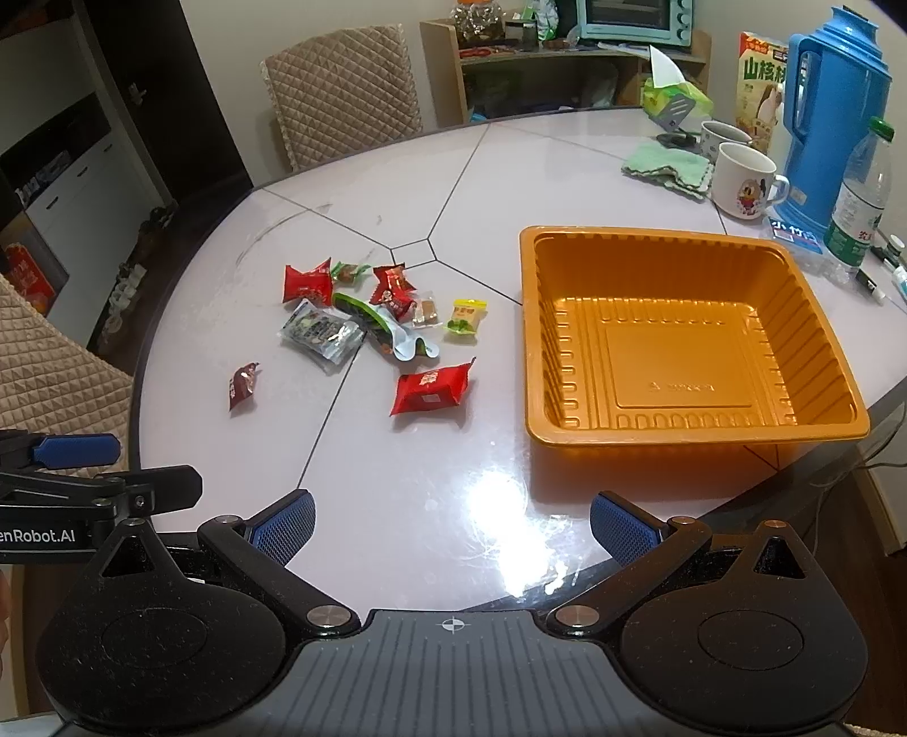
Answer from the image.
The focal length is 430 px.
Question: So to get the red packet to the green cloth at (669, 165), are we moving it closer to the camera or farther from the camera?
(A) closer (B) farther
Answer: (B) farther

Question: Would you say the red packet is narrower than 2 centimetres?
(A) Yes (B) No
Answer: (B) No

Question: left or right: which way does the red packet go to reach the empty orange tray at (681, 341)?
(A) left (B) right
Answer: (B) right

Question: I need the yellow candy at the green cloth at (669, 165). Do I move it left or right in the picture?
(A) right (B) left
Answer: (A) right

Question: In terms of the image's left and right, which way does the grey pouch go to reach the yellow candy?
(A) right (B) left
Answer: (A) right

